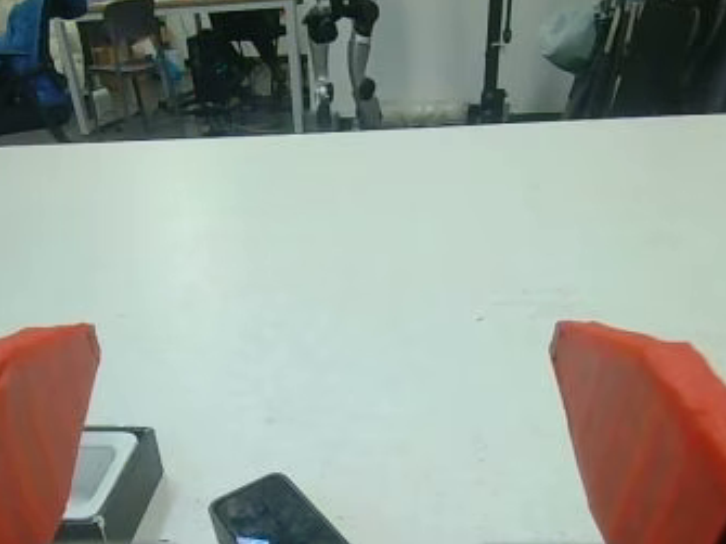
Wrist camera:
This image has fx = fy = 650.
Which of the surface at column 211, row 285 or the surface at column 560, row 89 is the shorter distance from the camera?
The surface at column 211, row 285.
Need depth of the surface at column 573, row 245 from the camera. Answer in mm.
Approximately 397 millimetres.
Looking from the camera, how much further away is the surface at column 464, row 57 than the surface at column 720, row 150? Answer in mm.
Approximately 2854 millimetres.
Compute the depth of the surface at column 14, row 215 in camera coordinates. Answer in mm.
Approximately 493 millimetres.
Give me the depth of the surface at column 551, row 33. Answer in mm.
Approximately 3133 millimetres.
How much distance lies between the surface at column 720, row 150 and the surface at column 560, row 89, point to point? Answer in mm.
Approximately 2973 millimetres.
